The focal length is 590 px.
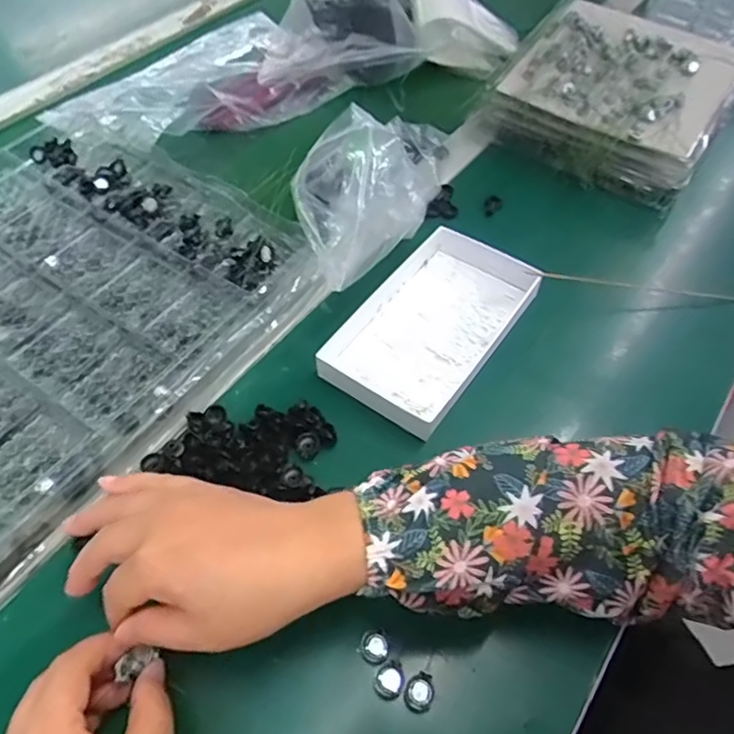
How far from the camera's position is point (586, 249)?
0.629 m

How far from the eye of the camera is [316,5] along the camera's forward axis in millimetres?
669

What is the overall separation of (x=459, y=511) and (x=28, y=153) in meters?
0.499

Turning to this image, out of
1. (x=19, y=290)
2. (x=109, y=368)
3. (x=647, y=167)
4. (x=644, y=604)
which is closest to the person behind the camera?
(x=644, y=604)

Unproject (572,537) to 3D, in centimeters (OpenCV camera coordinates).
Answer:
(10.4, 8.6, 29.9)

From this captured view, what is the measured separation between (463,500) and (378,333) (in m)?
0.197

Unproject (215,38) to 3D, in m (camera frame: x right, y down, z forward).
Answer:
(-0.191, -0.414, 0.748)

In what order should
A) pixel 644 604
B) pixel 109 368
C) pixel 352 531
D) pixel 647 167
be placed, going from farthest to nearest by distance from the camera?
pixel 647 167
pixel 109 368
pixel 644 604
pixel 352 531

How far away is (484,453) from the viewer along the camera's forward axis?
12.87 inches

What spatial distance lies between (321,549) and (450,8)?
2.260 feet

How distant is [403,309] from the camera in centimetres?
48.4

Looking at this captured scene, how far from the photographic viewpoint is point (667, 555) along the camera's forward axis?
290 mm

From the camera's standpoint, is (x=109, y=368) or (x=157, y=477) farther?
(x=109, y=368)

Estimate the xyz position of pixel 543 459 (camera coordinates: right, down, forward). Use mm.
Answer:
(94, 49, 317)

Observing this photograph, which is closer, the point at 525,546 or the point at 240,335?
the point at 525,546

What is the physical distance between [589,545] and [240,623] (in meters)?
0.175

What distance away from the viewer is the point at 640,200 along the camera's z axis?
1.901 ft

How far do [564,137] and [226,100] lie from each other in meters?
0.352

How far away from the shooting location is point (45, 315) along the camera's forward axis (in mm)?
445

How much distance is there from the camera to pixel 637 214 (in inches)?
22.89

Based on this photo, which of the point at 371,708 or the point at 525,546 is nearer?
the point at 525,546

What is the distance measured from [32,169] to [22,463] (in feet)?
0.971

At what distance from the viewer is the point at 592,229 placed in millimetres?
611
